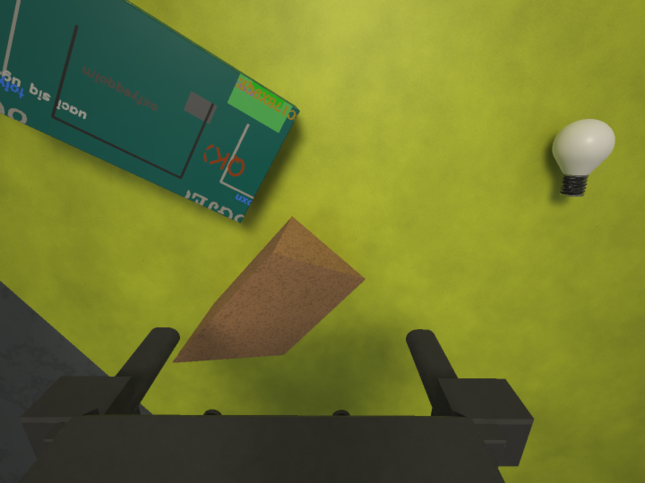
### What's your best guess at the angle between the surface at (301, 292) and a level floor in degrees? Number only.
44

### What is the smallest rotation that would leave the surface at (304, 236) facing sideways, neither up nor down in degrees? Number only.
0

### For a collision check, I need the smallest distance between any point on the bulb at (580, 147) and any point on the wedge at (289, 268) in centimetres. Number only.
14.6

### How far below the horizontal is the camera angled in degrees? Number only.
70

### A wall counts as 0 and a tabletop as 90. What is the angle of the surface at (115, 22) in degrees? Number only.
77

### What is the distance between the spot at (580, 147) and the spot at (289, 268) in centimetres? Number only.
18.9

